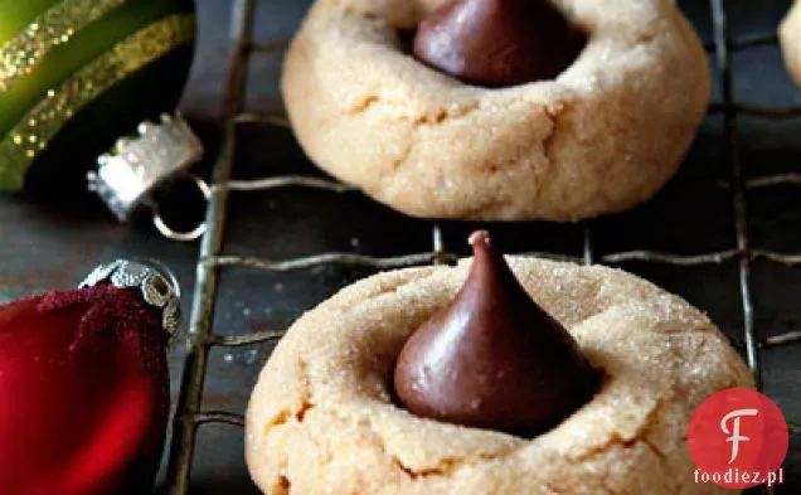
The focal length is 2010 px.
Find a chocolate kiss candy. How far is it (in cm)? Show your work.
Location: (493, 358)
Edges: (420, 328), (591, 396)
Span in pixels = sqrt((591 - 420)^2 + (396 - 328)^2) = 184 px
Real span: about 2.0 cm
Distance from the camera = focal length * real span / span in pixels = 2010 * 2.0 / 184 = 21.8 cm
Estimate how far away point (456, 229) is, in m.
0.276
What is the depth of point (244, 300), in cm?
27.0
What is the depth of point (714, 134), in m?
0.295
